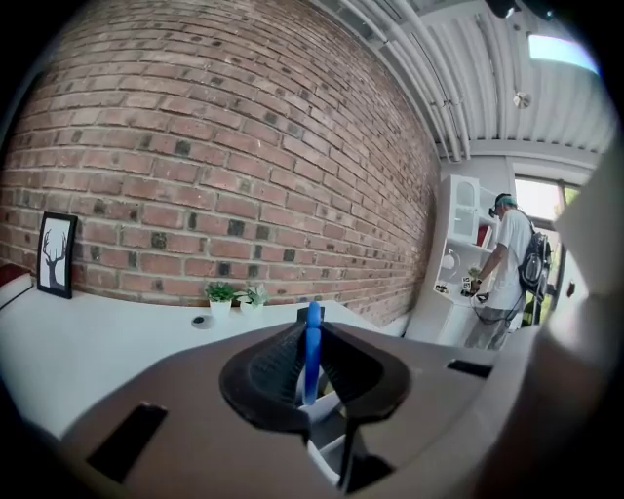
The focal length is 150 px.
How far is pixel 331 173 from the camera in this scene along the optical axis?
20.76 inches

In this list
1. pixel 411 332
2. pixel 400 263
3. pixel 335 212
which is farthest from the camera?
pixel 411 332

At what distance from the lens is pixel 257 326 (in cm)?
33.5

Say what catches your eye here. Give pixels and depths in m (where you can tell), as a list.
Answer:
- person (506, 269)
- blue handle (313, 352): 0.084 m

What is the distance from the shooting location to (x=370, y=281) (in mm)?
837

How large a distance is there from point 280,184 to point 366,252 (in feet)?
1.799

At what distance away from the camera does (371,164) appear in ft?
2.176

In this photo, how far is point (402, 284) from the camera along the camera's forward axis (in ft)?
3.951

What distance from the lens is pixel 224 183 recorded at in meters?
0.336

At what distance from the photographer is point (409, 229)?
108.8 centimetres

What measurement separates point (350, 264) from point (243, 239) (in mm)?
490

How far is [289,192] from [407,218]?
99.6 cm

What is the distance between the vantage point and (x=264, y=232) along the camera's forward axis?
42.7cm

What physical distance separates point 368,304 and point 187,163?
1068 millimetres

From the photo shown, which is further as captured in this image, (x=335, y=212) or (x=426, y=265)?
(x=426, y=265)

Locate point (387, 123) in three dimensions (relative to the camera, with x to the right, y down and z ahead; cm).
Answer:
(48.4, -81.3, 71.1)

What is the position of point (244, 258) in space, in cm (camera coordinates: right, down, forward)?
(-19.6, 2.7, 40.4)
